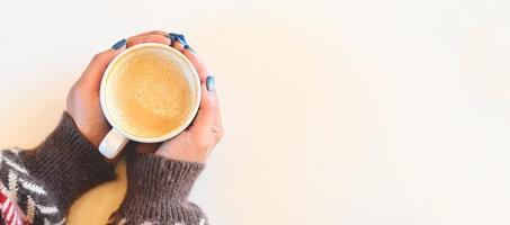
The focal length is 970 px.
**Determine the physical width of the coffee.**
3.3 inches

**Grasp planning: width of the white ceramic mug?**
3.4 inches

**1.5 inches wide hole, the ribbed cuff at pixel [68, 163] pass or not
(Y/N)**
N

**Checking: how far is the white ceramic mug from my camera right now?**
34.6 inches

**what depth is the coffee at**
35.7 inches

